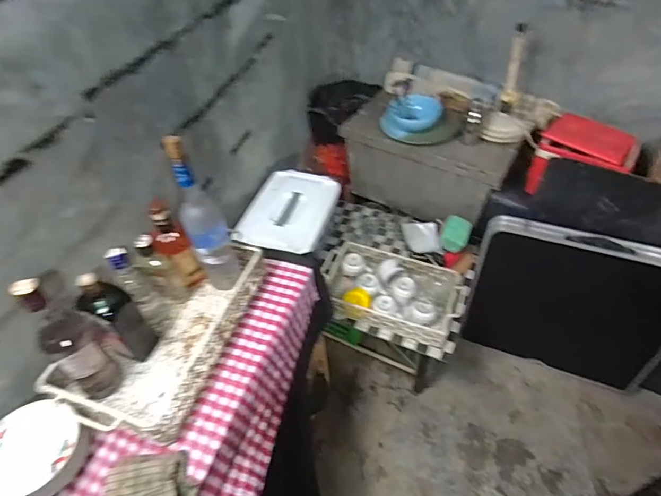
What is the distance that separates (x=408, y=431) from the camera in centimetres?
135.7

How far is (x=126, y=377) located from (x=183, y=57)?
696mm

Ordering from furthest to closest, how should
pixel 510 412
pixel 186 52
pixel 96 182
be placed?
pixel 510 412
pixel 186 52
pixel 96 182

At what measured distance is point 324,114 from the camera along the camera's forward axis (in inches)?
60.57

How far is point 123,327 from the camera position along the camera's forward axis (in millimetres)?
760

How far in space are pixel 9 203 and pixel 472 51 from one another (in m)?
1.316

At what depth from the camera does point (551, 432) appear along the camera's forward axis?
1334 millimetres

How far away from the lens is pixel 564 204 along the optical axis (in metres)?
1.199

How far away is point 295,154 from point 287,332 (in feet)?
2.976

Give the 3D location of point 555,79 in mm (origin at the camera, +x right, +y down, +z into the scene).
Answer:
(701, -524, 1269)

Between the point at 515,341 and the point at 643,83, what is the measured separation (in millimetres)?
932

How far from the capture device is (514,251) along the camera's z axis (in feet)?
4.900

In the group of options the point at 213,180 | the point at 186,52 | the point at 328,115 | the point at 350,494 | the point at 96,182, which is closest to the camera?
the point at 96,182

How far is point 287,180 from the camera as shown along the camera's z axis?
1.355 metres

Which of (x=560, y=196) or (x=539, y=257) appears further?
(x=539, y=257)

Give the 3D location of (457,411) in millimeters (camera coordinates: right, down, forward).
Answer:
(437, 563, 1403)

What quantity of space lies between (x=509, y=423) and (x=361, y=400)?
0.495m

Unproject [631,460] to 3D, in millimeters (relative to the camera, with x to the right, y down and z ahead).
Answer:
(919, 650, 1243)

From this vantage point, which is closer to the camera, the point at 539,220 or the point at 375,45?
the point at 539,220

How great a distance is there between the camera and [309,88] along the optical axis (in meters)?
1.540

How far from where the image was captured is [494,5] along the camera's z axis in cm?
119.8

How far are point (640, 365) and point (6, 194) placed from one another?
5.527 feet
